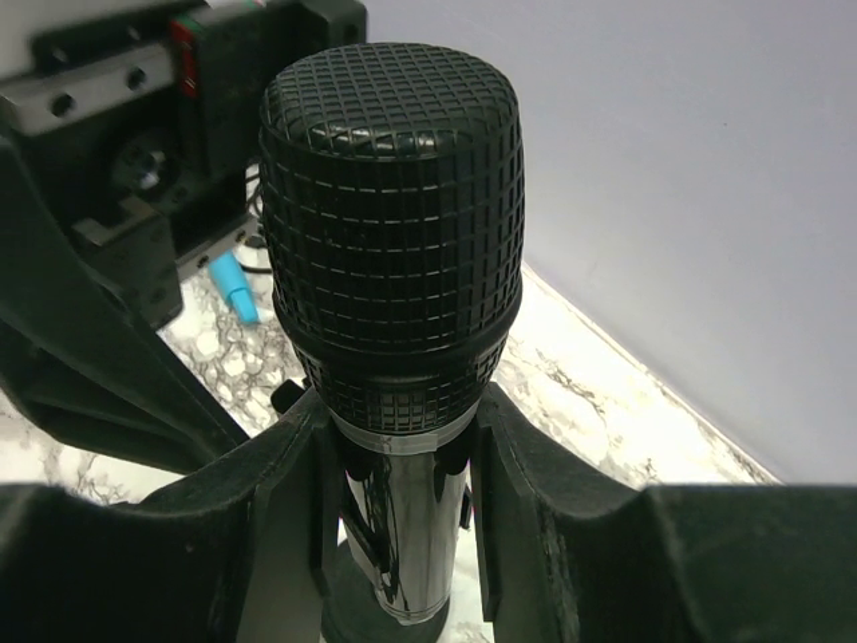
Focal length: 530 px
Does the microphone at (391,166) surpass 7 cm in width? No
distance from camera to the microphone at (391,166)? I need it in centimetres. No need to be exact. Roughly 6 cm
